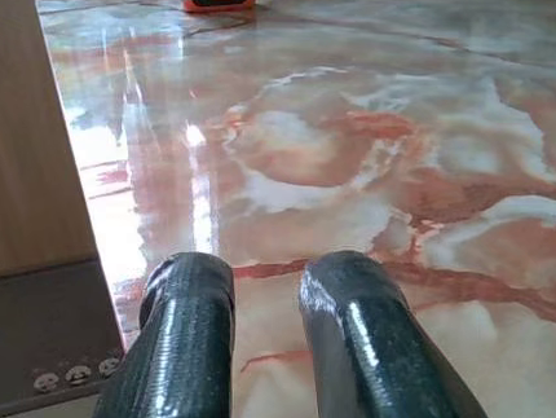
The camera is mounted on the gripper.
3D dist the point at (537, 291) to the point at (498, 392) (mm): 49
distance from the point at (515, 263) to the point at (127, 220) (mm): 147
farther item, the point at (322, 126) vs the point at (93, 84): point at (93, 84)
range the point at (322, 126) to the point at (93, 84) (mm): 174
estimated depth of the point at (537, 291) (mm): 173
far object the point at (498, 392) vs the point at (127, 220): point at (127, 220)
camera-to-point at (515, 263) distance (mm): 187
distance from camera to the point at (32, 145) (mm): 1080
